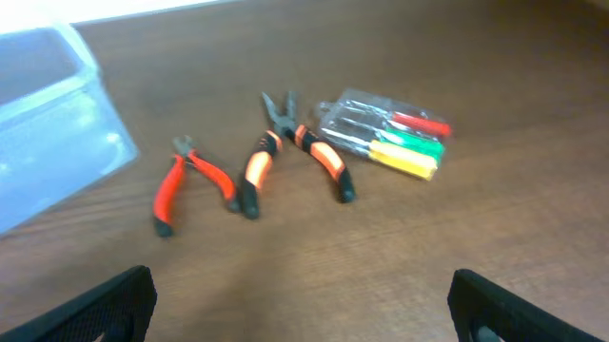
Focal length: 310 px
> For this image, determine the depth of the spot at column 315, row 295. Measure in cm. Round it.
21 centimetres
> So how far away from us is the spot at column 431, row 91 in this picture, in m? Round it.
0.35 metres
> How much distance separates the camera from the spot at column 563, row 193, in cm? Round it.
26 centimetres
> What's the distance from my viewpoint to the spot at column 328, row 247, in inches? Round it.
9 inches
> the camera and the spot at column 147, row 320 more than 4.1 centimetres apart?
yep
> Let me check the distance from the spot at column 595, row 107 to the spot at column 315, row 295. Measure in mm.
347 millimetres
